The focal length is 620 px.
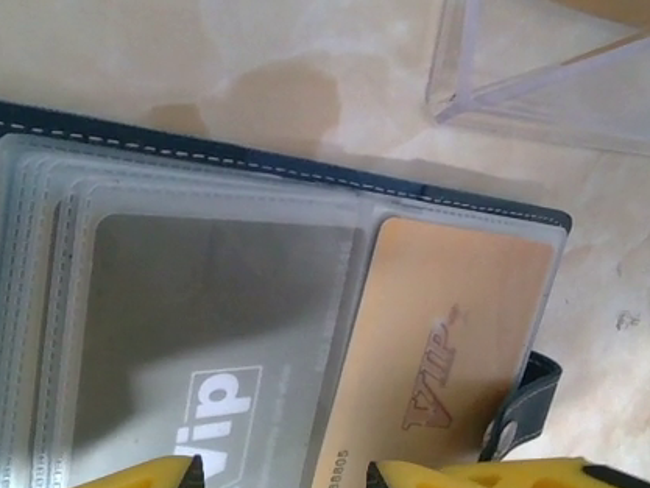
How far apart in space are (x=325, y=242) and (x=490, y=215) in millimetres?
50

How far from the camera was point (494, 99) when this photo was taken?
145 millimetres

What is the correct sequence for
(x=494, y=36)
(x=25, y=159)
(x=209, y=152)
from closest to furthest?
(x=25, y=159) < (x=209, y=152) < (x=494, y=36)

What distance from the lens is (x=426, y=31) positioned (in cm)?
13.3

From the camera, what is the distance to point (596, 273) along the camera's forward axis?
0.20 meters

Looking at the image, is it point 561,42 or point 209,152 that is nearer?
point 209,152

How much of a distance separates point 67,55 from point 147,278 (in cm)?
3.7

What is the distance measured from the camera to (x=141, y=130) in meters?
0.10

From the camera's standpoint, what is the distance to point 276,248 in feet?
0.36

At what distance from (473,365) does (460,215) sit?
0.128ft

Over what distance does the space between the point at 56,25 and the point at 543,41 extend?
114mm

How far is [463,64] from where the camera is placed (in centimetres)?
14.1

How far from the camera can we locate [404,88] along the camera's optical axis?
0.13 metres

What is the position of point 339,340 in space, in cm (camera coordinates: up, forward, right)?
(-2.0, 12.5, 0.3)

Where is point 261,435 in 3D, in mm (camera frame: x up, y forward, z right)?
(-38, 120, -13)

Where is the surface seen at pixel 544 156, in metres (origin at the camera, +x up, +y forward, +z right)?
(0.023, 0.168, 0.058)

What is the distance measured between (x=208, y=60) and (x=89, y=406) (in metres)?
0.06

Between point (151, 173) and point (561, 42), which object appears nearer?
point (151, 173)

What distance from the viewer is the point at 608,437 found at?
237mm

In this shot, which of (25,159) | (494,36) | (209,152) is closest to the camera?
(25,159)

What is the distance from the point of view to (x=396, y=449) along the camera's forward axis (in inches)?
5.80

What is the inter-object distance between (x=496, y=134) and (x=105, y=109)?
0.314ft
